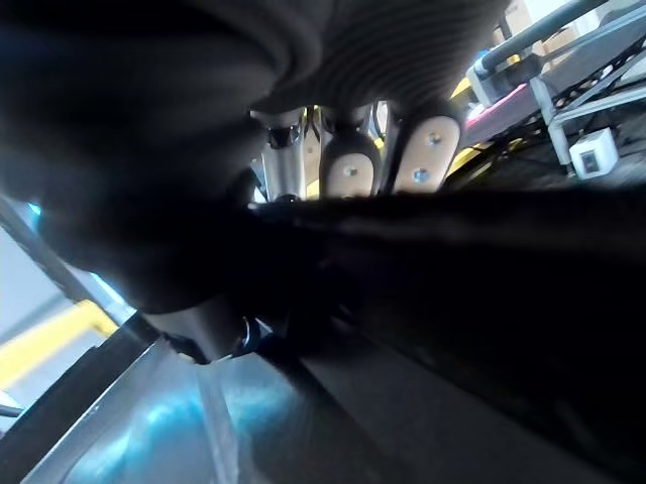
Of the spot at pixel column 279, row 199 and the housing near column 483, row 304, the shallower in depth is the housing near column 483, row 304.
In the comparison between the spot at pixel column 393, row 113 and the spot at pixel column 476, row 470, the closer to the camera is the spot at pixel column 476, row 470.
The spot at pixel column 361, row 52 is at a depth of 46 mm.
